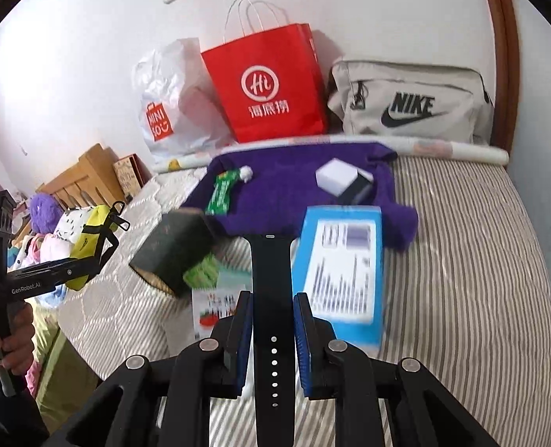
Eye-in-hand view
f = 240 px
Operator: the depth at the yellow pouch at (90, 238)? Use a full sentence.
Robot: Looking through the camera, the yellow pouch at (90, 238) is about 0.221 meters away.
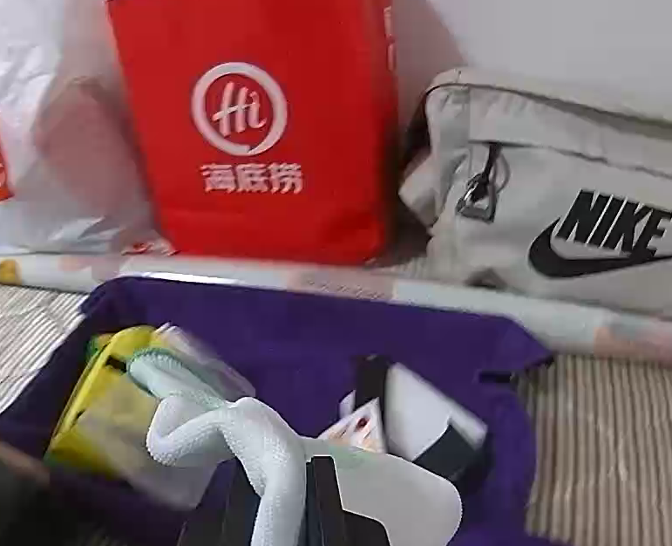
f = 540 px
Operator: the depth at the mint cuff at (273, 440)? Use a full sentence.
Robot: Looking through the camera, the mint cuff at (273, 440) is about 0.113 meters away.
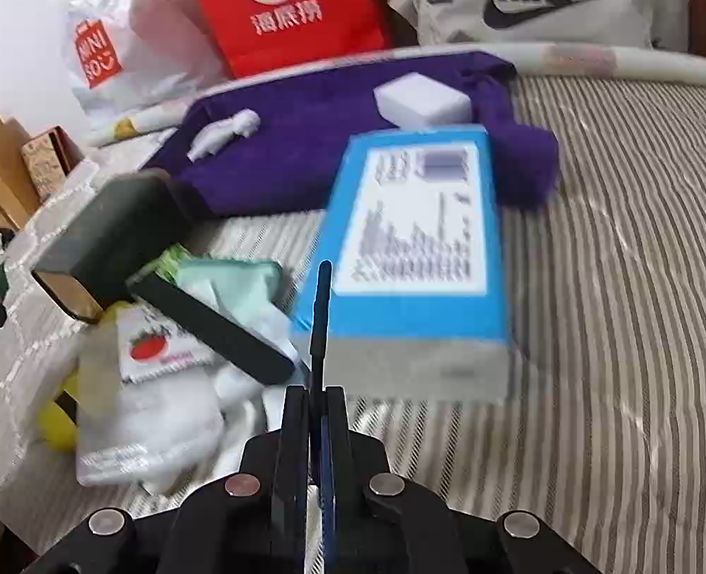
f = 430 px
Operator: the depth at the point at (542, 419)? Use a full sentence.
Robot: Looking through the camera, the point at (542, 419) is about 0.181 meters away.
